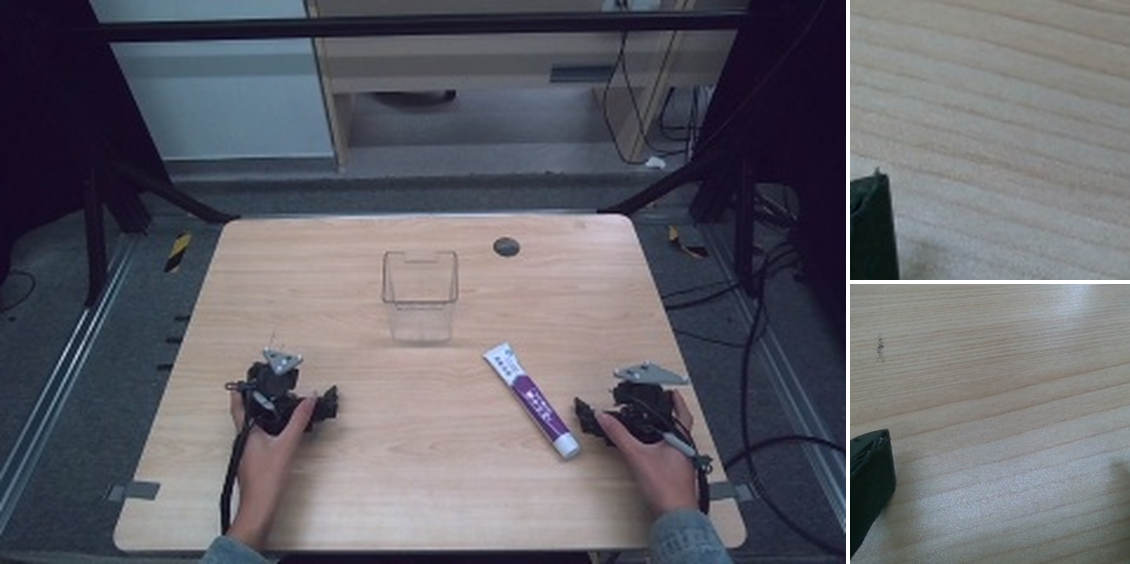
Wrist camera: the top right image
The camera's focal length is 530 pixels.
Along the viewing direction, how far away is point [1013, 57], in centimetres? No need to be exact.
About 13 cm.
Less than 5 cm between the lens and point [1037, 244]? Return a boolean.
False
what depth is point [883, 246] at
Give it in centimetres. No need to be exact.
About 9 cm.
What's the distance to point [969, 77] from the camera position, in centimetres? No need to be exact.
About 13 cm.
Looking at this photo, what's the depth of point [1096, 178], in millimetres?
About 110 mm.
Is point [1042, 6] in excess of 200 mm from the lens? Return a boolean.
False
